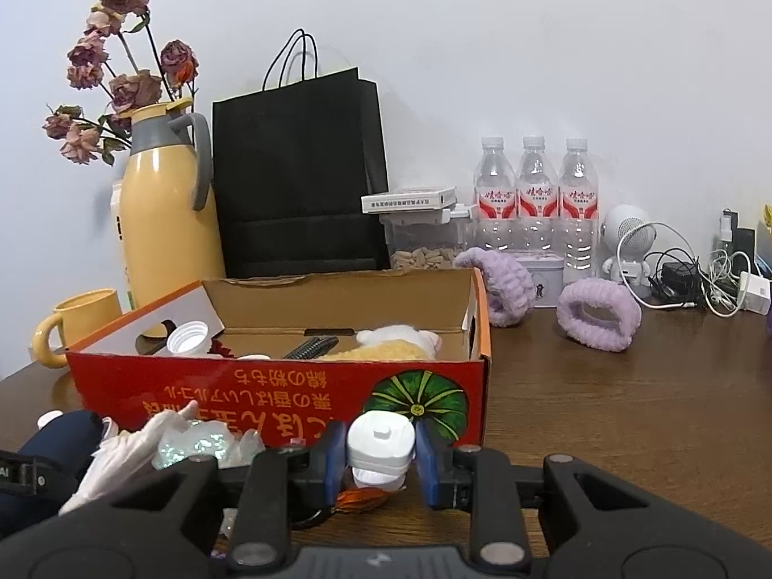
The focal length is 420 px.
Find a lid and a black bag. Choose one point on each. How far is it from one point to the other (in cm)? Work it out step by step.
Lid: pixel (380, 436), depth: about 12.2 cm
Black bag: pixel (299, 151), depth: about 54.1 cm
Gap across the image: about 29.9 cm
Depth gap = 54.1 - 12.2 = 41.9 cm
Straight-line distance = sqrt(gap across the image^2 + depth gap^2) = sqrt(29.9^2 + 41.9^2) = 51.5 cm
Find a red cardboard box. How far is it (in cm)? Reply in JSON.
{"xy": [128, 377], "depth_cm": 26.3}
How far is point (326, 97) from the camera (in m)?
0.499
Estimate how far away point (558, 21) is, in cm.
47.5
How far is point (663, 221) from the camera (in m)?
0.545
